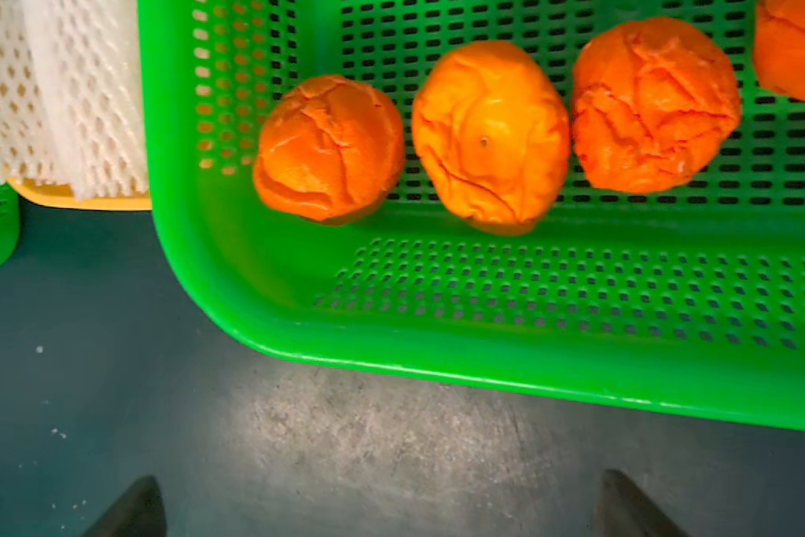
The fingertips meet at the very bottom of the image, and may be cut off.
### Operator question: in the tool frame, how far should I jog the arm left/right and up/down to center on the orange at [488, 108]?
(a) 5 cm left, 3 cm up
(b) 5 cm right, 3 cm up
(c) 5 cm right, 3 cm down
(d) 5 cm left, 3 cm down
b

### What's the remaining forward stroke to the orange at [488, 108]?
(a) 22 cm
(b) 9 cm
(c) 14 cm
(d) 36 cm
c

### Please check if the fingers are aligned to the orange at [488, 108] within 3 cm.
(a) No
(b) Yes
a

